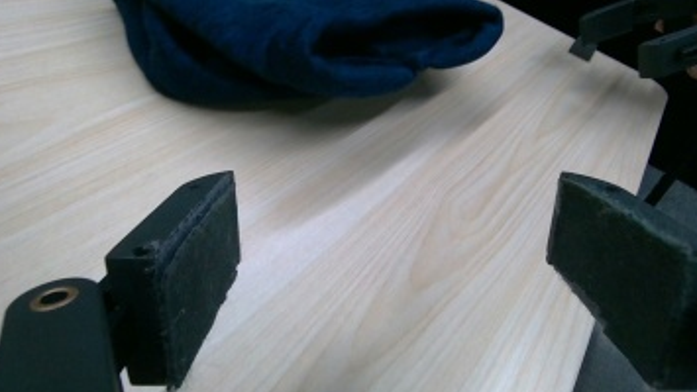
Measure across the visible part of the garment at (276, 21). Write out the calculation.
True span ~ 21.6 cm
Edges: (124, 21), (501, 21)
Span in pixels = 501 - 124 = 377 px
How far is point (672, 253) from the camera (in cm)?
6.5
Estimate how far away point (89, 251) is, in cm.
15.3
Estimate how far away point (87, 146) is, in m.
0.18
